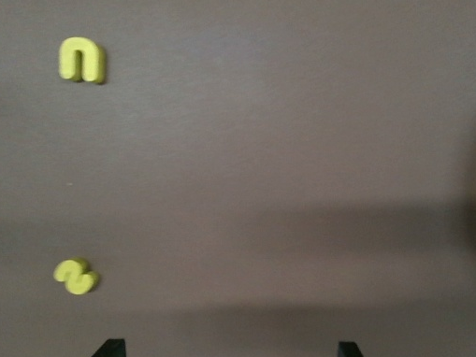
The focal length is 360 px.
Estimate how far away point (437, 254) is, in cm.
22.2
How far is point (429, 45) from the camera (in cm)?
20.1
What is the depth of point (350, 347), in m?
0.138
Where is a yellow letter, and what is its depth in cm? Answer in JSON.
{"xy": [80, 53], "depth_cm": 21.6}
